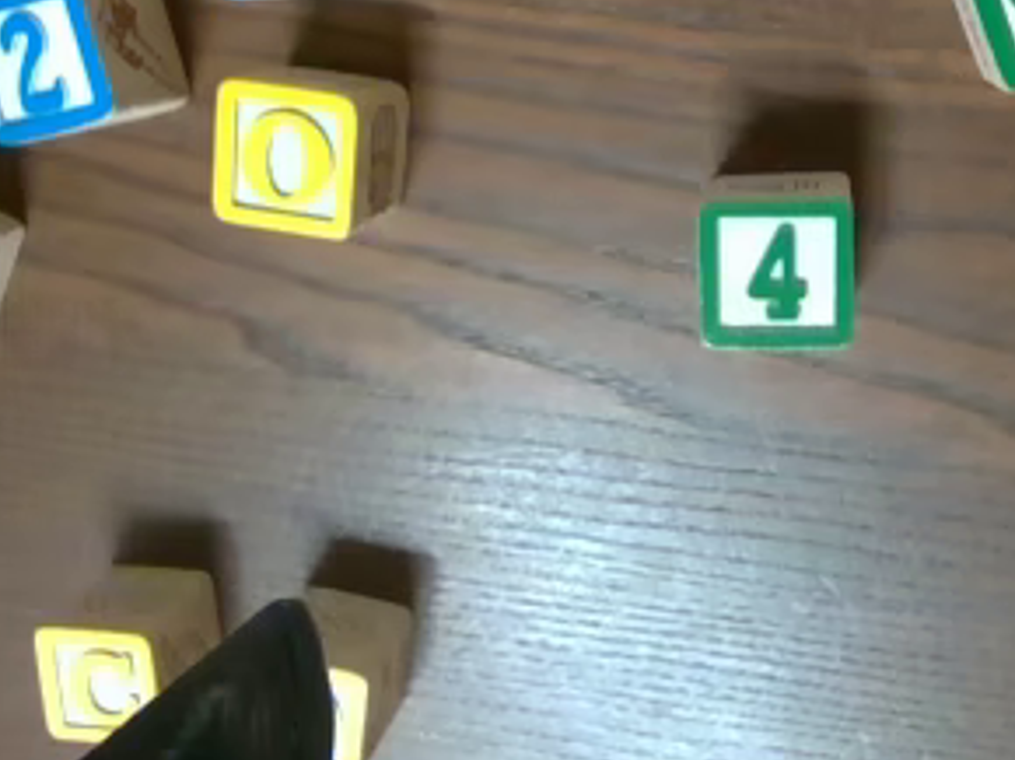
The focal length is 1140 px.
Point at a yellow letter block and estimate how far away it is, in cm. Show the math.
Pixel: (309, 124)
Opposite edges: (214, 149), (403, 160)
Size in the image = √((403 - 214)² + (160 - 149)²) = 189 px
Physical size ≈ 3.9 cm
Depth = focal length × physical size / size in the image = 1140 × 3.9 / 189 = 23.5 cm
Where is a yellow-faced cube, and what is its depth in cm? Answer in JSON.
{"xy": [365, 625], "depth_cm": 27.4}
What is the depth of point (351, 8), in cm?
25.2
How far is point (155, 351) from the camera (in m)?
0.278
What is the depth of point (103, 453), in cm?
28.6
